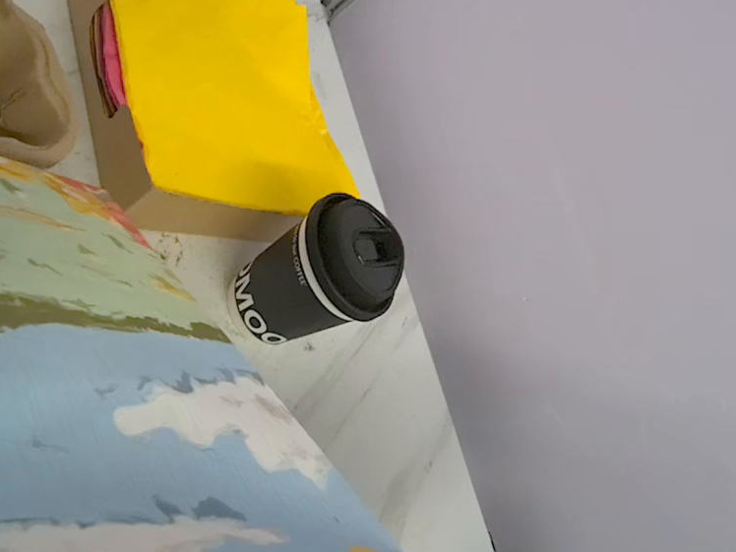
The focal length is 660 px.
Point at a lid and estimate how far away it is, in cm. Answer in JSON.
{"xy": [355, 246], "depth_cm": 45.9}
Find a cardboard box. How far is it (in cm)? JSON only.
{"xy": [158, 209], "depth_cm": 46.3}
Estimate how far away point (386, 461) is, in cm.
60.9
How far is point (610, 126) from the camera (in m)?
0.657
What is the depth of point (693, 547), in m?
0.637
